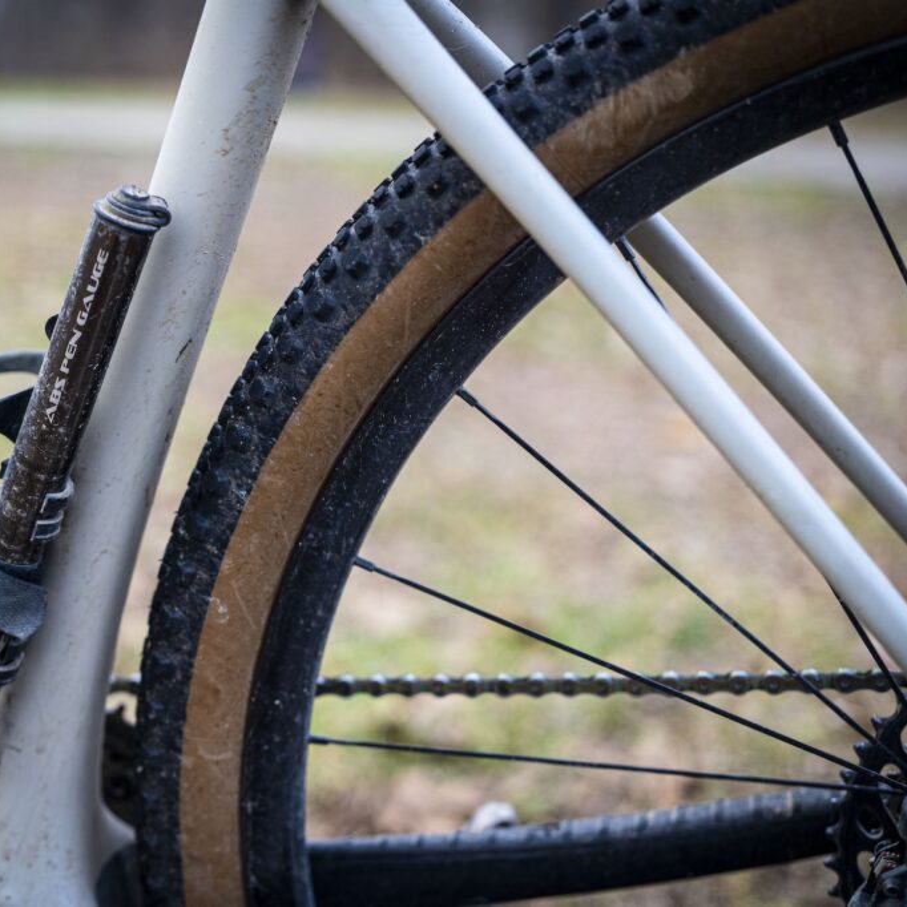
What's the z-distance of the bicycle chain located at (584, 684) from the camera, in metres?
About 0.724 metres.
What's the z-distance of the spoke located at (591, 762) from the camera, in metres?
About 0.679 metres.
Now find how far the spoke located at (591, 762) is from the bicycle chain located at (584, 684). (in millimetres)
About 52 millimetres.
